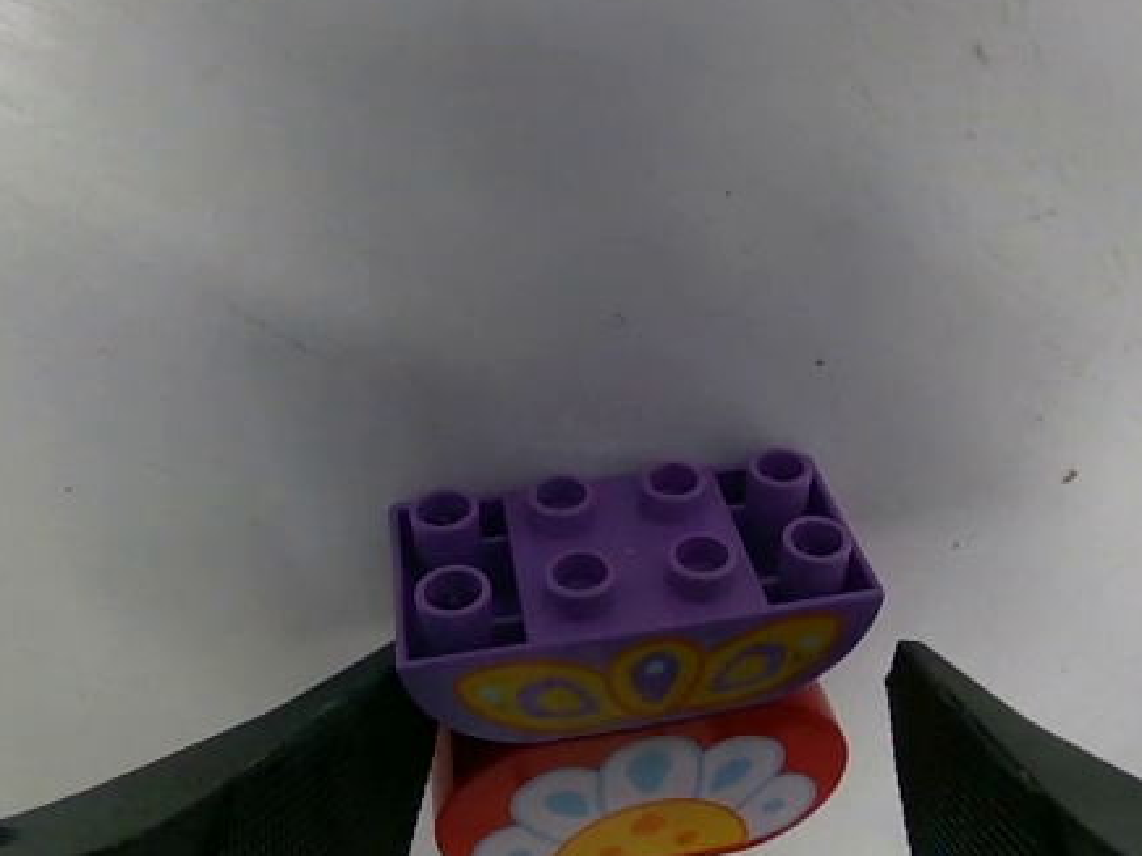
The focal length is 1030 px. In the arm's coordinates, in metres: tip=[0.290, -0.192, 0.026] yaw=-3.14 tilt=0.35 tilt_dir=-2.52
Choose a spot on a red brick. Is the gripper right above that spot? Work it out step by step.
Red brick: at (640, 804)
Spot straight below the gripper: (660, 654)
Error right in the image ≈ -0.007 m
Error up in the image ≈ -0.014 m
Image right, in the arm's axes = (cos(yaw), sin(yaw)) = (cos(-3.14), sin(-3.14)) = (-1.000, -0.002)
Image up, in the arm's axes = (-sin(yaw), cos(yaw)) = (0.002, -1.000)
Move = error right × image right + error up × image up = -0.007 × (-1.000, -0.002) + (-0.014) × (0.002, -1.000) = (0.007, 0.014) m
Target = tip + move = (0.290, -0.192) + (0.007, 0.014) = (0.297, -0.178) m
Length of the move = √(0.007² + 0.014²) = 0.016 m
Lined up (within 0.02 m)? 0.016 < 0.02, so yes
